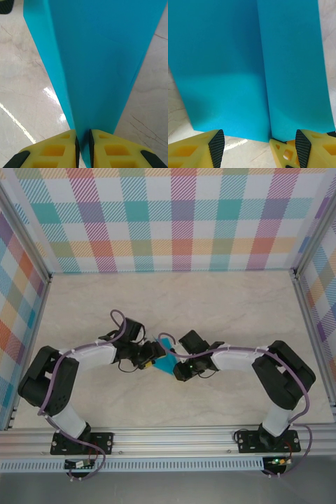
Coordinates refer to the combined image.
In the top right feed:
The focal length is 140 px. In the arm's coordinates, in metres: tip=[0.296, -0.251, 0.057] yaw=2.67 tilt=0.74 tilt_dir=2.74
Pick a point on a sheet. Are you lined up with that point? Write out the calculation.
Sheet: pixel (236, 63)
Spot straight below the gripper: (229, 112)
Error right in the picture ~ 0.009 m
Error up in the picture ~ 0.043 m
Picture right, in the arm's axes = (cos(yaw), sin(yaw)) = (cos(2.67), sin(2.67)) = (-0.891, 0.454)
Picture up, in the arm's axes = (-sin(yaw), cos(yaw)) = (-0.454, -0.891)
Move = error right * picture right + error up * picture up = 0.009 * (-0.891, 0.454) + 0.043 * (-0.454, -0.891) = (-0.028, -0.034) m
Target = tip + move = (0.296, -0.251) + (-0.028, -0.034) = (0.268, -0.285) m
Length of the move = sqrt((-0.028)**2 + (-0.034)**2) = 0.044 m
Lined up (within 0.02 m)? 0.044 >= 0.02, so no
